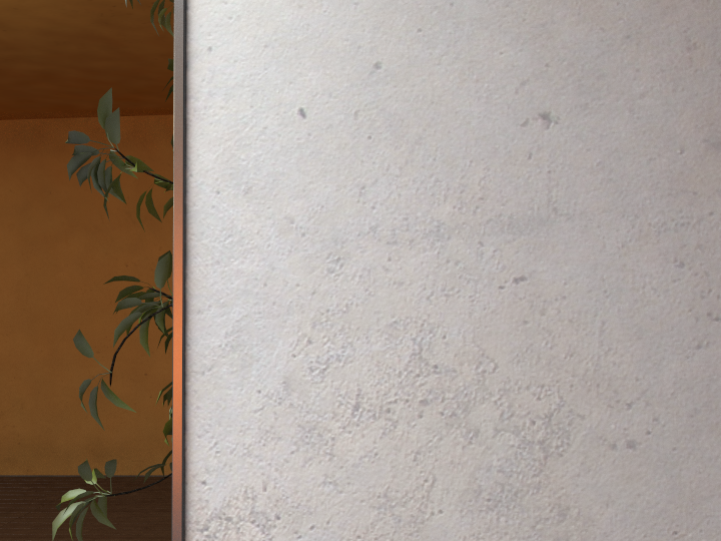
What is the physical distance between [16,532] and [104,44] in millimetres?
3059

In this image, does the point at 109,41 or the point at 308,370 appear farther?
the point at 109,41

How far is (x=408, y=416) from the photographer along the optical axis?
5.06ft

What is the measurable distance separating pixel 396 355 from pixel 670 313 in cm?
47

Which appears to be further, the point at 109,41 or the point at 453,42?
the point at 109,41

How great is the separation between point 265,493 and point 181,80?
75 cm

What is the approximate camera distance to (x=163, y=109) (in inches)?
290

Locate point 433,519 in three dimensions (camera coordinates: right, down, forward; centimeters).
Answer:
(12, 42, 153)

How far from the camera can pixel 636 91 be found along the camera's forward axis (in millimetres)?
1510

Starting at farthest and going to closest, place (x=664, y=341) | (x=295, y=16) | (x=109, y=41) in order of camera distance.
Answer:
(x=109, y=41)
(x=295, y=16)
(x=664, y=341)

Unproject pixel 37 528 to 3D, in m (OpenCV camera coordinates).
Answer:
(-2.03, 1.62, 5.76)

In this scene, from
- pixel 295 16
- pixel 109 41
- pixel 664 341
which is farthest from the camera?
pixel 109 41

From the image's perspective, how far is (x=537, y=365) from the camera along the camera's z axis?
152 centimetres

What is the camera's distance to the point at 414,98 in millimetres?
1558

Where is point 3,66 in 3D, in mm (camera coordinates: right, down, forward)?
(-2379, -1362, 5997)

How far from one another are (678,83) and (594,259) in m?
0.34

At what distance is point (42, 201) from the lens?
767 cm

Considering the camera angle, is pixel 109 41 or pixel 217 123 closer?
pixel 217 123

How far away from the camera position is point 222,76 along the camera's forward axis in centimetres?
160

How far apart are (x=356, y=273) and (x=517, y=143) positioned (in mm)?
360

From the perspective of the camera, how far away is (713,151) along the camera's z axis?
1.49 meters

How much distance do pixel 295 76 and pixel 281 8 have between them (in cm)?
13

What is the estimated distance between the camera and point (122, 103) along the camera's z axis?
23.4 ft
